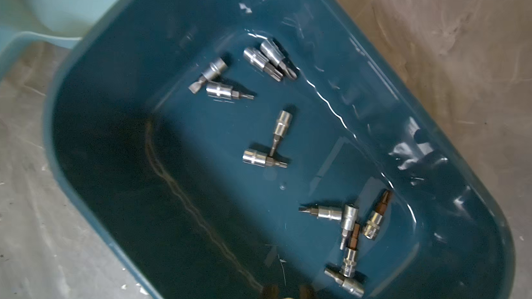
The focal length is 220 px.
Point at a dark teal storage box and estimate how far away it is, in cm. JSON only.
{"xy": [197, 218], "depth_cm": 18.0}
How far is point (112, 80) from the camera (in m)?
0.14
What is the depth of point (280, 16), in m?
0.15
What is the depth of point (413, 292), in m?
0.15
